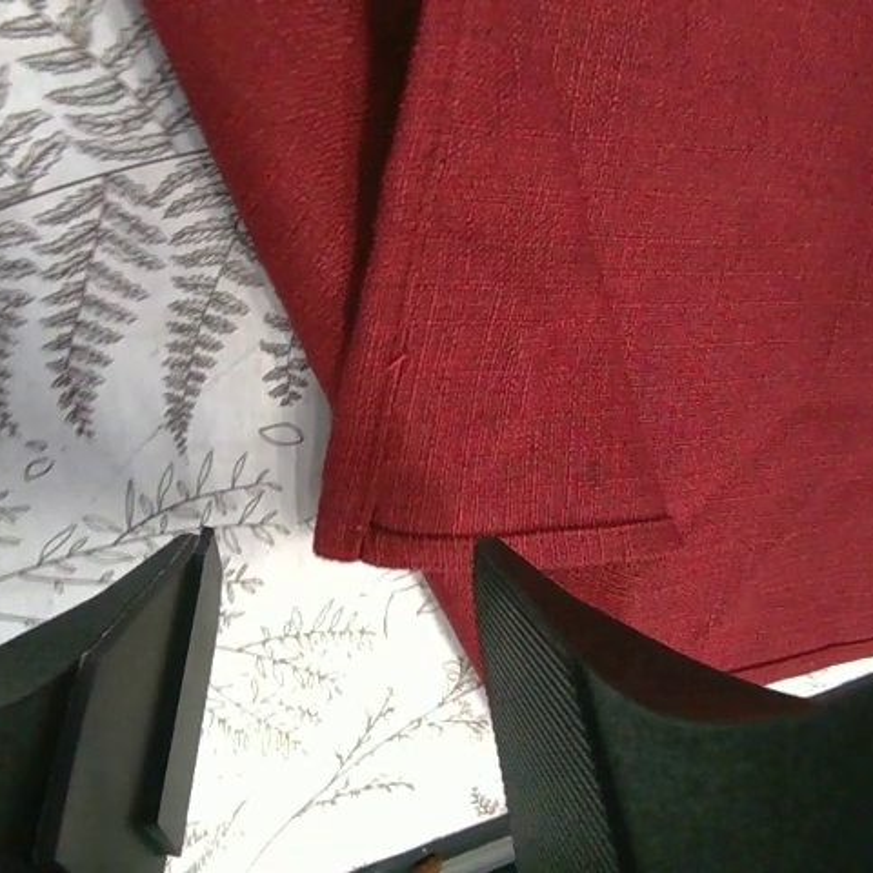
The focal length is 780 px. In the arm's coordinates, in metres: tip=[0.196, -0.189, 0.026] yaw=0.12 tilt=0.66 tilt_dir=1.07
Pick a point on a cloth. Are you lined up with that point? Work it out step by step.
Cloth: pixel (686, 246)
Spot straight below the gripper: (325, 528)
Gap right in the picture ≈ 0.095 m
Gap up in the picture ≈ 0.050 m
Picture right, in the arm's axes = (cos(yaw), sin(yaw)) = (cos(0.12), sin(0.12)) = (0.993, 0.120)
Picture up, in the arm's axes = (-sin(yaw), cos(yaw)) = (-0.120, 0.993)
Move = gap right × picture right + gap up × picture up = 0.095 × (0.993, 0.120) + 0.050 × (-0.120, 0.993) = (0.088, 0.061) m
New position = tip + move = (0.196, -0.189) + (0.088, 0.061) = (0.284, -0.128) m
Length of the move = √(0.088² + 0.061²) = 0.107 m
Lined up (within 0.02 m)? 0.107 ≥ 0.02, so no
